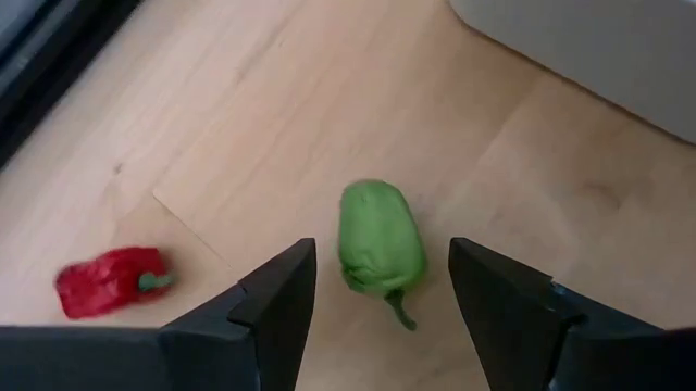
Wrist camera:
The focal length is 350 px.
1. If the camera had to face away from the red pepper at (x=112, y=281), which way would it rotate, left or right?
right
2. If a cursor that belongs on the green pepper at (x=381, y=243) sat on the red pepper at (x=112, y=281) instead, which way would it be off, right or left?
left
